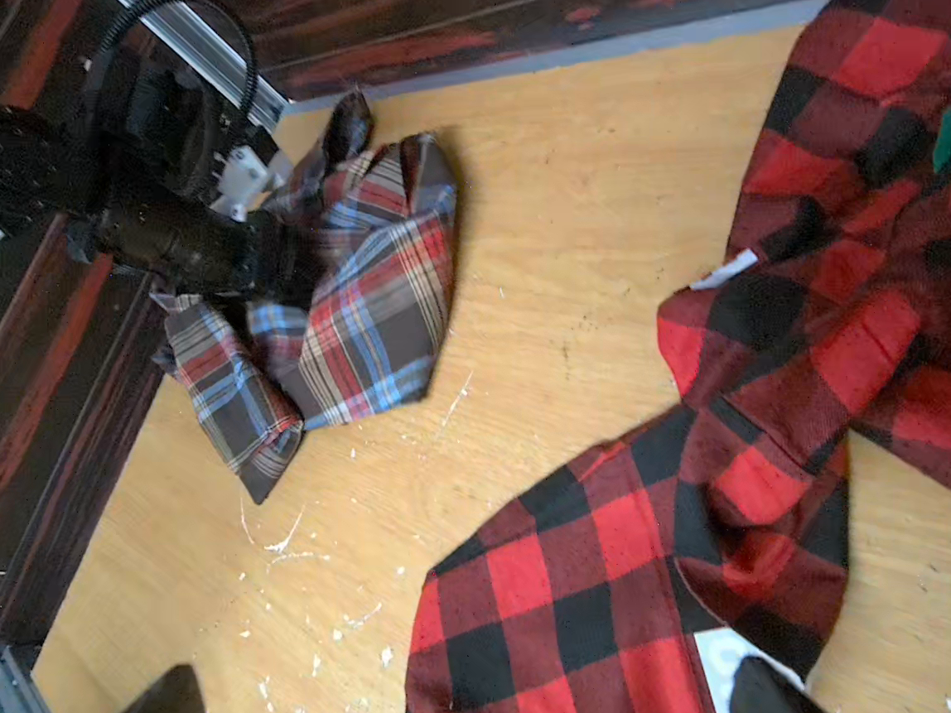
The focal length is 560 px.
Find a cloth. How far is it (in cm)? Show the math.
Position in the image: (325, 363)
Opposite edges: (205, 431), (453, 175)
Size in the image = sqrt((453 - 205)^2 + (431 - 175)^2) = 356 px
Physical size: about 30.7 cm
Depth = focal length * physical size / size in the image = 560 * 30.7 / 356 = 48.3 cm
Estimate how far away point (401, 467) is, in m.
0.426
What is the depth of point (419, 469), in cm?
41.4
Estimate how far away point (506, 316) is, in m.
0.416
